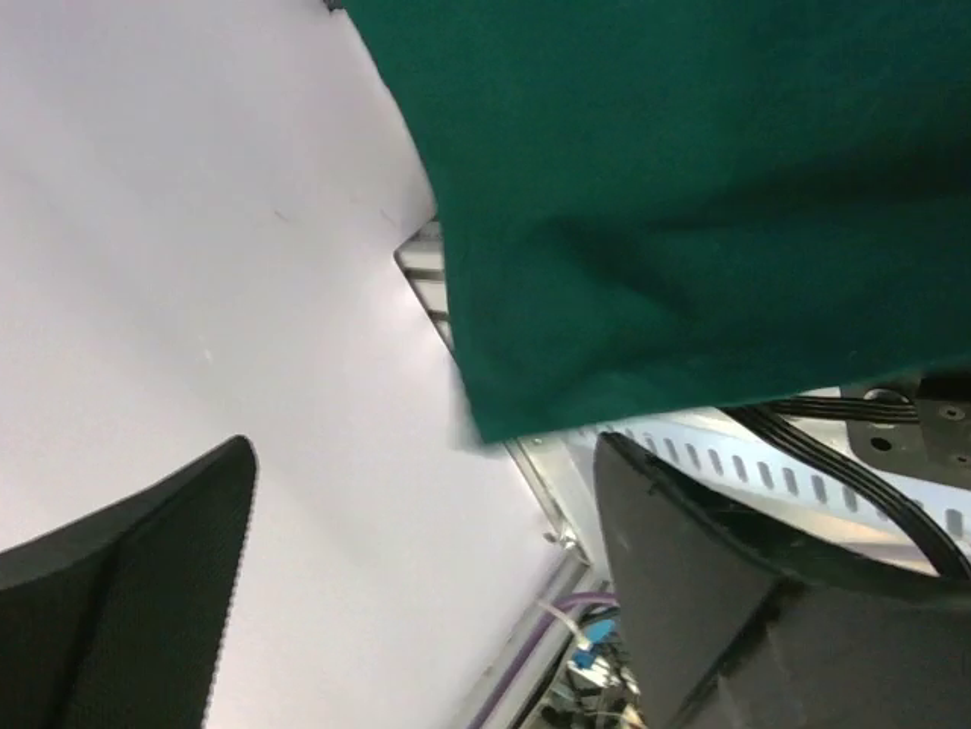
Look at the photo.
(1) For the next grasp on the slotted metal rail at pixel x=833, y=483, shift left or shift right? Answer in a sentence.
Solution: To grasp the slotted metal rail at pixel x=833, y=483, the jaws have to slide right.
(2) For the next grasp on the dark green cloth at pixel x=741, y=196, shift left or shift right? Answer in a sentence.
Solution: To grasp the dark green cloth at pixel x=741, y=196, the jaws have to slide right.
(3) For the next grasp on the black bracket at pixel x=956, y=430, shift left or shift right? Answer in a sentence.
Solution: To grasp the black bracket at pixel x=956, y=430, the jaws have to slide right.
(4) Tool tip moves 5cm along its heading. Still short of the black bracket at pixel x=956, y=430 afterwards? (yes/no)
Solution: No
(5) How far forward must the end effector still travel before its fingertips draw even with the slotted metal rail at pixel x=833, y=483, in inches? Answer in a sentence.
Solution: The approach depth from the fingertips to the slotted metal rail at pixel x=833, y=483 is about 1.9in.
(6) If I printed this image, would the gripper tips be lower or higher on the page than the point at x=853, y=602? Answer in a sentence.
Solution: In the image, the gripper tips appear higher than the point at x=853, y=602.
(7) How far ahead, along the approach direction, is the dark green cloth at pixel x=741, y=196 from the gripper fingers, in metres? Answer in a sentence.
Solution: Looking down the gripper's axis, the fingertips are behind the dark green cloth at pixel x=741, y=196 by 0.078m.
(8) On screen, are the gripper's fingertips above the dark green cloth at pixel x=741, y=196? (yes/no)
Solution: No.
